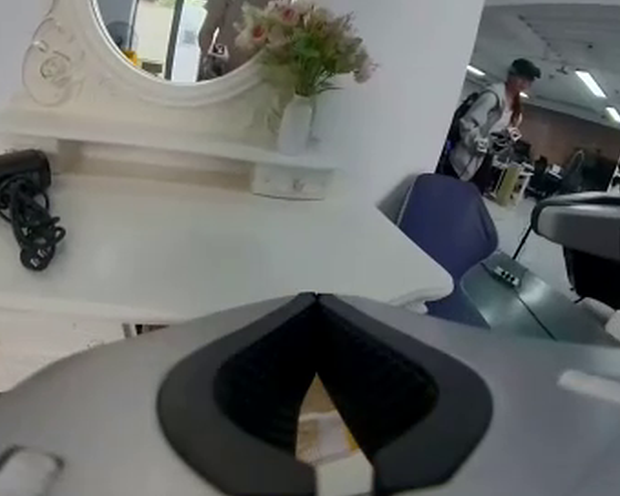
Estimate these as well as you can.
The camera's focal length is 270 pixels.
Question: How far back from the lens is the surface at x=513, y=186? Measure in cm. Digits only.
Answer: 390.0

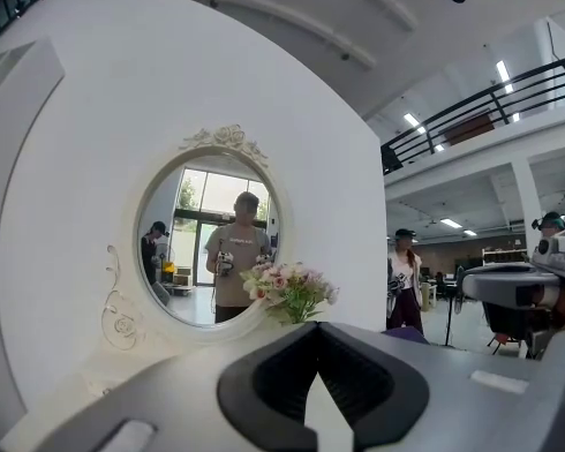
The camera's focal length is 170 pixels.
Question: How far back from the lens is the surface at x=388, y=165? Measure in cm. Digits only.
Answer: 282.4

